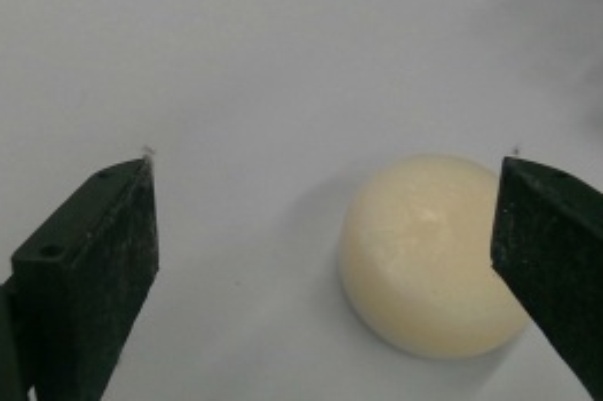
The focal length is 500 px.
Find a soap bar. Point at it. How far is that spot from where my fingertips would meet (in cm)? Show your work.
Where the fingertips would meet: pixel (316, 194), depth ~ 11.4 cm
Soap bar: pixel (426, 293), depth ~ 14.8 cm
Forward = object depth - fingertip depth = 14.8 - 11.4 = 3.4 cm
Right of the fingertips ~ 3.6 cm
Down from the fingertips ~ 3.2 cm
Straight-line distance = sqrt(forward**2 + right**2 + down**2) = sqrt(3.4**2 + 3.6**2 + 3.2**2) = 5.9 cm
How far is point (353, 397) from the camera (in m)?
0.16
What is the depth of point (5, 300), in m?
0.07
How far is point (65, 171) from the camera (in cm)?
20.4
